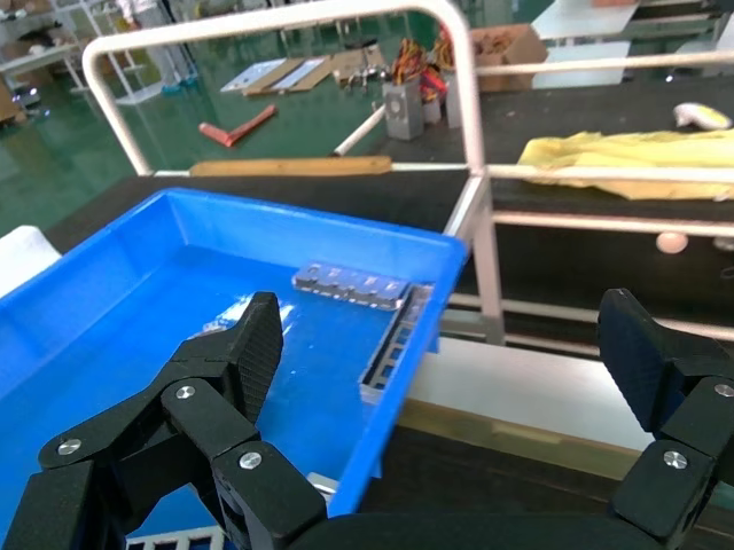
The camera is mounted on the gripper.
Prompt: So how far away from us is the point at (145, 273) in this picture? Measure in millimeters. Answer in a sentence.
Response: Seen from the camera, the point at (145, 273) lies at a depth of 559 mm.

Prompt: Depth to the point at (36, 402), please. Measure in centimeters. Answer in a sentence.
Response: Measured from the camera, the point at (36, 402) is 44.0 cm away.

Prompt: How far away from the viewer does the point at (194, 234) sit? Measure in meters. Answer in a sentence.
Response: In camera coordinates, the point at (194, 234) has a depth of 0.594 m.

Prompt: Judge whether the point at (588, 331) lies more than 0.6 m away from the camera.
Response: yes

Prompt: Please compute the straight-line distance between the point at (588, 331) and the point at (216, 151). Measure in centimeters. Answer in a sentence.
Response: From the point at (588, 331) to the point at (216, 151) it is 366.5 cm.

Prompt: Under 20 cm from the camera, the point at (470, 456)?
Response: no

